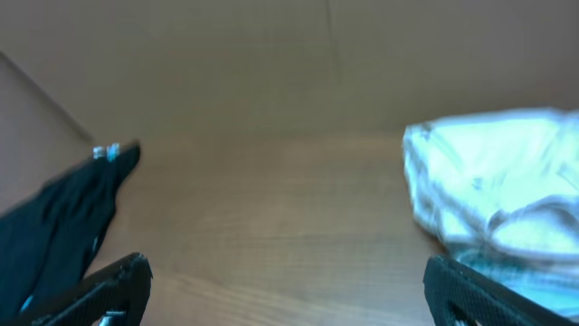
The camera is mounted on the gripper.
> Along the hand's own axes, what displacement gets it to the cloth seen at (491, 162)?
0.278 m to the right, 0.096 m down, 0.293 m forward
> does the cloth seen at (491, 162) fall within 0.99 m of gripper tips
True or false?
true
